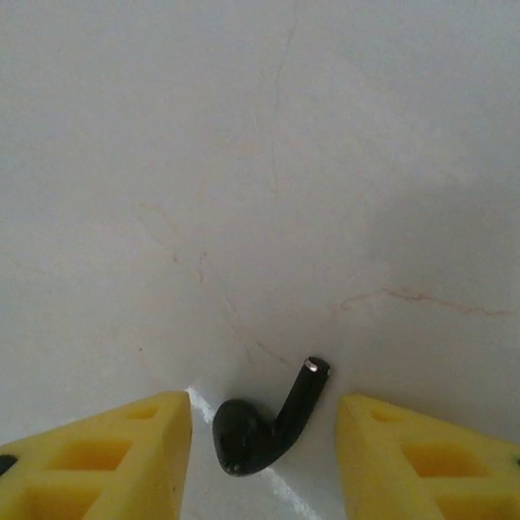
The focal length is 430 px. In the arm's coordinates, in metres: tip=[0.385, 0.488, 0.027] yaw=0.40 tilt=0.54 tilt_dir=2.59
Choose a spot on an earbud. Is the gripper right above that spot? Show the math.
Earbud: pixel (249, 443)
Where the gripper would land: (263, 412)
Gap right in the image ~ -0.002 m
Gap up in the image ~ -0.006 m
Image right, in the arm's axes = (cos(yaw), sin(yaw)) = (cos(0.40), sin(0.40)) = (0.921, 0.389)
Image up, in the arm's axes = (-sin(yaw), cos(yaw)) = (-0.389, 0.921)
Move = gap right * image right + gap up * image up = -0.002 * (0.921, 0.389) + (-0.006) * (-0.389, 0.921) = (0.000, -0.006) m
Goal = tip + move = (0.385, 0.488) + (0.000, -0.006) = (0.385, 0.482) m
Length of the move = sqrt(0.000**2 + (-0.006)**2) = 0.006 m
Lined up (within 0.02 m)? 0.006 < 0.02, so yes
